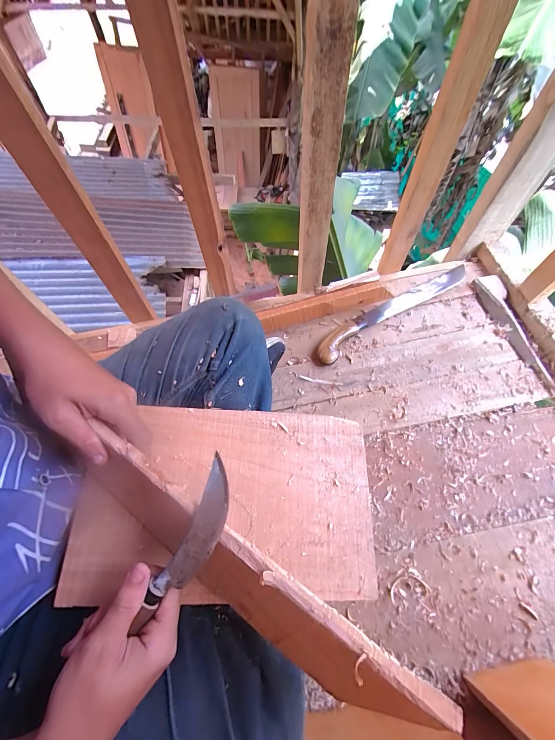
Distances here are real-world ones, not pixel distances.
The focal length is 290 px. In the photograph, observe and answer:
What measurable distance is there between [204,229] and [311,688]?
2.313 ft

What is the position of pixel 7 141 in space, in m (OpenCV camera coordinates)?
(-0.343, -0.290, 0.372)

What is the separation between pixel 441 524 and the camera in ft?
1.558

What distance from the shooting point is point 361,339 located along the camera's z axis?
25.25 inches

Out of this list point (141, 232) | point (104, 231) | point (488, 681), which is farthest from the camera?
point (141, 232)

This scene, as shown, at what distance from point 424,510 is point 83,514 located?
19.24 inches

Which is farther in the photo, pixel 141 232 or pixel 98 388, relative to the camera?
pixel 141 232

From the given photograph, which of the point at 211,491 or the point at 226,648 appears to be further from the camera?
the point at 226,648

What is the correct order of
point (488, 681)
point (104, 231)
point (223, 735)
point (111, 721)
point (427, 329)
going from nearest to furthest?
point (111, 721) < point (223, 735) < point (488, 681) < point (104, 231) < point (427, 329)

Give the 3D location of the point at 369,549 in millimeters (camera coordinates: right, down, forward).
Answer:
(105, 205, 335)

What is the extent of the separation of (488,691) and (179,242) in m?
2.275

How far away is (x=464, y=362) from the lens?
1.986ft

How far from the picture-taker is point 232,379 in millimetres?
393

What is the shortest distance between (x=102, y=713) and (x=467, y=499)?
0.526 metres

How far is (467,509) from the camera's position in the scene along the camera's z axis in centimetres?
48.3

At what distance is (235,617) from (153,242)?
2.131 m

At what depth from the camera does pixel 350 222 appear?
113.9 centimetres

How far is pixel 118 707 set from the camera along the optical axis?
199mm

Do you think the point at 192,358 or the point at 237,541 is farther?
the point at 192,358

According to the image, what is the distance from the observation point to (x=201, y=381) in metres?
0.386

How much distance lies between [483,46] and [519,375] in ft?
1.730

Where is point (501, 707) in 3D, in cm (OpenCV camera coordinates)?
(24.9, 37.6, 32.6)

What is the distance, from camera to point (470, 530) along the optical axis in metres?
0.467
